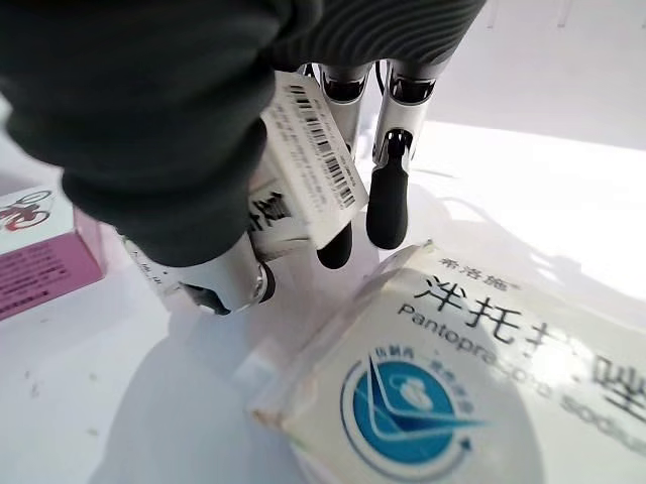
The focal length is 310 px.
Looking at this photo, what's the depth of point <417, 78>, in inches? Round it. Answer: About 3 inches
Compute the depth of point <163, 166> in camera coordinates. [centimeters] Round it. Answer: About 4 centimeters
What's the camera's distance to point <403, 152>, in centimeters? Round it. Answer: About 10 centimeters
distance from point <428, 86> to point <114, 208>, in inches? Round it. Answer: About 3 inches
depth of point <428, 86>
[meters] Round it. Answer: About 0.09 meters
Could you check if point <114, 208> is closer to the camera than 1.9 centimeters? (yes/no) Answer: No
